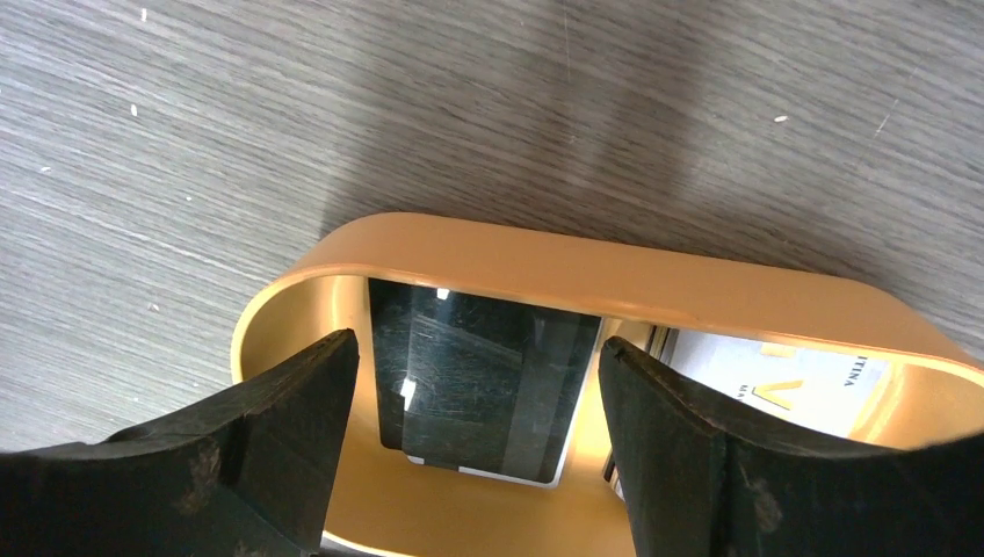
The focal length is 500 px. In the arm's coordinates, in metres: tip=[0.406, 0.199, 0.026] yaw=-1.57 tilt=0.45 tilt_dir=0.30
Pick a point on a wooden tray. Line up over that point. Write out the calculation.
Wooden tray: at (522, 255)
Where the gripper would land: (476, 343)
Gap right in the picture ≈ 0.014 m
Gap up in the picture ≈ 0.035 m
Picture right, in the arm's axes = (cos(yaw), sin(yaw)) = (cos(-1.57), sin(-1.57)) = (0.001, -1.000)
Picture up, in the arm's axes = (-sin(yaw), cos(yaw)) = (1.000, 0.001)
Move = gap right · picture right + gap up · picture up = 0.014 · (0.001, -1.000) + 0.035 · (1.000, 0.001) = (0.035, -0.014) m
New position = tip + move = (0.406, 0.199) + (0.035, -0.014) = (0.441, 0.185) m
Length of the move = √(0.035² + (-0.014)²) = 0.038 m
Lined up before the move (within 0.02 m)? 0.038 ≥ 0.02, so no
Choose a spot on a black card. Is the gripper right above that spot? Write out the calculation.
Black card: at (482, 389)
Where the gripper would land: (476, 343)
Gap right in the picture ≈ 0.001 m
Gap up in the picture ≈ -0.018 m
Picture right, in the arm's axes = (cos(yaw), sin(yaw)) = (cos(-1.57), sin(-1.57)) = (0.001, -1.000)
Picture up, in the arm's axes = (-sin(yaw), cos(yaw)) = (1.000, 0.001)
Move = gap right · picture right + gap up · picture up = 0.001 · (0.001, -1.000) + (-0.018) · (1.000, 0.001) = (-0.018, -0.001) m
New position = tip + move = (0.406, 0.199) + (-0.018, -0.001) = (0.388, 0.198) m
Length of the move = √((-0.018)² + (-0.001)²) = 0.018 m
Lined up (within 0.02 m)? 0.018 < 0.02, so yes
